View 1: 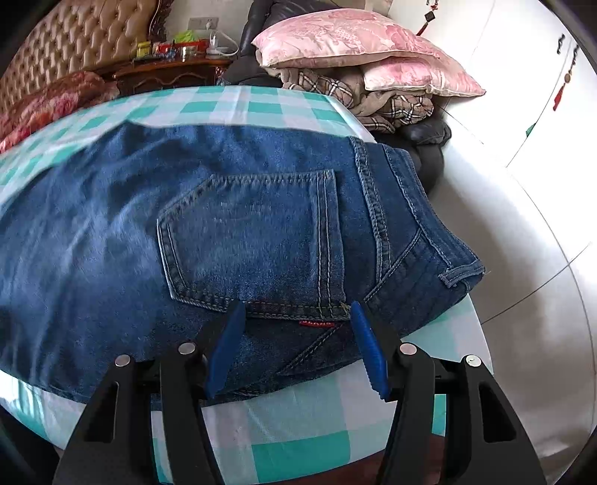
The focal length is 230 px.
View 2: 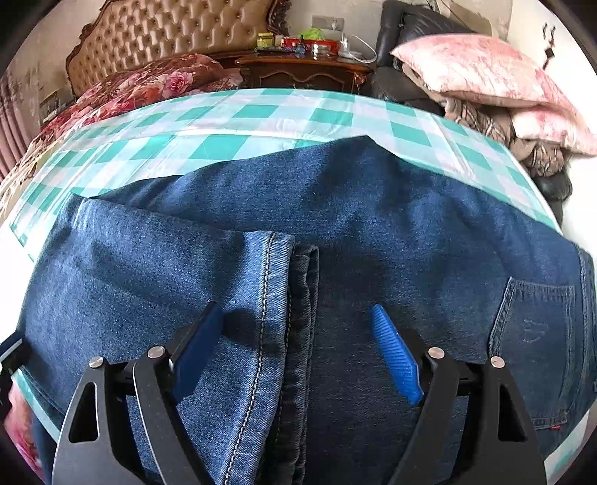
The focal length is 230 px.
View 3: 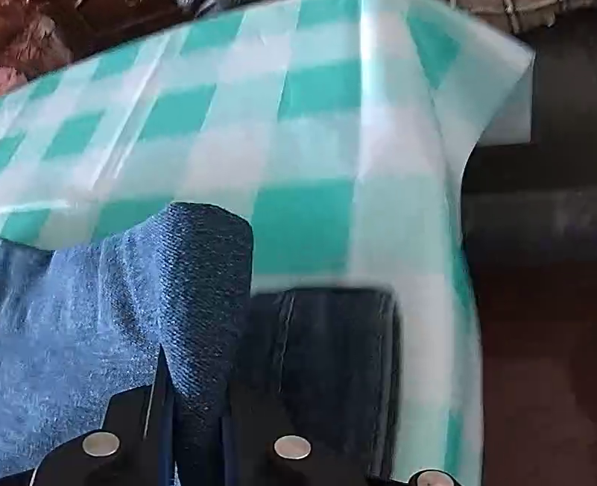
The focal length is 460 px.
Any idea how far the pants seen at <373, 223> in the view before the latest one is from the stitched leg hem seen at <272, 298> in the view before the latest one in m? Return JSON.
{"estimate_m": 0.079}
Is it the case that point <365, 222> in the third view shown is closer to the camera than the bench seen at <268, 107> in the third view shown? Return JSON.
{"estimate": true}
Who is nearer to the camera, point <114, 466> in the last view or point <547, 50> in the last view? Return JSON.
{"estimate": "point <114, 466> in the last view"}
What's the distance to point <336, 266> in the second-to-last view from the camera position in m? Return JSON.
{"estimate_m": 0.128}
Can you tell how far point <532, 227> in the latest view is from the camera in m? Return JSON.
{"estimate_m": 0.657}
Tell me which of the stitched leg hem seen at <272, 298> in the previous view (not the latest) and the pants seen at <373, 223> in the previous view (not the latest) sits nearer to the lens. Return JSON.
{"estimate": "stitched leg hem"}
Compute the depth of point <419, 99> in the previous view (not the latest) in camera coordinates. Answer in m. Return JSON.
{"estimate_m": 0.448}
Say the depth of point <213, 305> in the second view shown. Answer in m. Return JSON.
{"estimate_m": 0.099}
